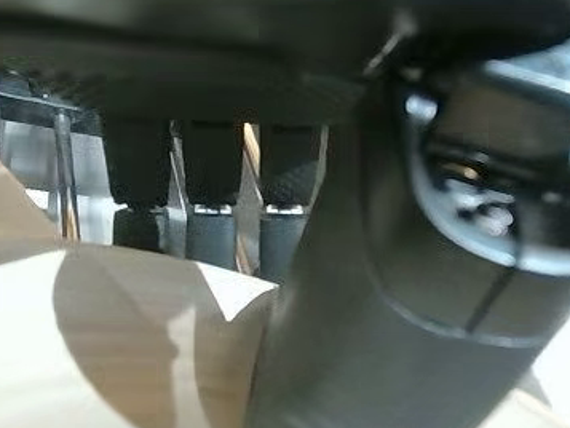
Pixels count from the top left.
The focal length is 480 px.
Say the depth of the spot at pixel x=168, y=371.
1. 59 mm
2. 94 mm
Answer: 2
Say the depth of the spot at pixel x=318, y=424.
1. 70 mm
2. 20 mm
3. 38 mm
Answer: 1
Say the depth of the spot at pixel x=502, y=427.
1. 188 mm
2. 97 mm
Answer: 2
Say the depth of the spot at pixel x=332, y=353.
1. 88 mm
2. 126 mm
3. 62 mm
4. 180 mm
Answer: 3
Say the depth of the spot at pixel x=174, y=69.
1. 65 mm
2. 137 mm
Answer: 1
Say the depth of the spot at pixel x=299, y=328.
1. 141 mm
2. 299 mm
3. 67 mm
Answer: 3
